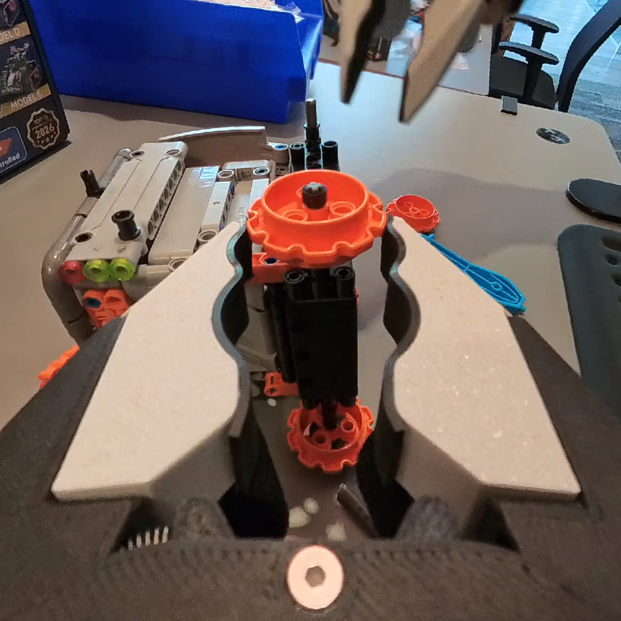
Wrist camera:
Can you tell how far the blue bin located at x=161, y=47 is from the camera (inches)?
14.8
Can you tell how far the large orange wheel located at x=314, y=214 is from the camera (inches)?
4.9
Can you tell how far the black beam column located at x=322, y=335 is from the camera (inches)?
5.7
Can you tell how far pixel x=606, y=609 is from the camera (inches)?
2.1
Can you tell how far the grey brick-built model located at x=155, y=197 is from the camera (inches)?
6.6
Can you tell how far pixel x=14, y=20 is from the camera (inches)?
11.4
